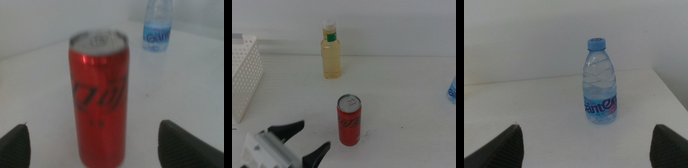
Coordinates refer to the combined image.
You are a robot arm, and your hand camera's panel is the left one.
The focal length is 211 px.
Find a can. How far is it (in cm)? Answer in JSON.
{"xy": [98, 98], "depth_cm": 18.7}
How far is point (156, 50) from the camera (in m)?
0.51
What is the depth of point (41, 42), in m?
0.60
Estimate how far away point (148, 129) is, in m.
0.30
